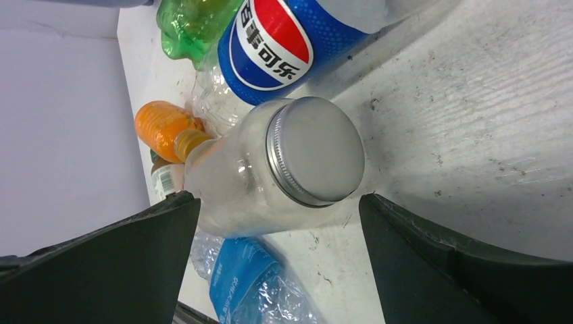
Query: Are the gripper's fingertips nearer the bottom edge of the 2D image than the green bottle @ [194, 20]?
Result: yes
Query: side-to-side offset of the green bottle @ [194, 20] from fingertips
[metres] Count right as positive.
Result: -0.060
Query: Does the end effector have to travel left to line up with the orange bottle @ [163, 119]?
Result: yes
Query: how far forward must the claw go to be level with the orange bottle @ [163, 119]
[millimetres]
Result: 176
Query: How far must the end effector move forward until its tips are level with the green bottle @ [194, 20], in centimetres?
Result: 12.5
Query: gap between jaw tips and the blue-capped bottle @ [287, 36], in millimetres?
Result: 76
